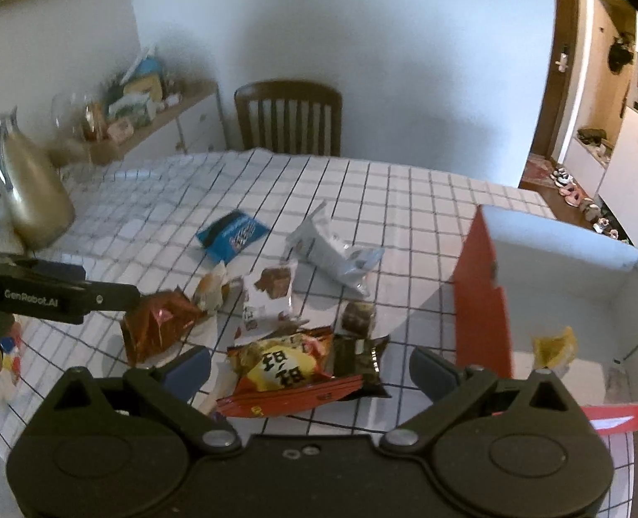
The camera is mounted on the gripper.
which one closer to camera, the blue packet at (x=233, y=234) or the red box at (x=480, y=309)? the red box
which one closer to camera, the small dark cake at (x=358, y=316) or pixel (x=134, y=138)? the small dark cake at (x=358, y=316)
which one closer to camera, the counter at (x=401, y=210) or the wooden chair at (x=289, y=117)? the counter
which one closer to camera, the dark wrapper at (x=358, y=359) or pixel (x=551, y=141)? the dark wrapper at (x=358, y=359)
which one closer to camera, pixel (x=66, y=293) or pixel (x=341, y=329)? pixel (x=66, y=293)
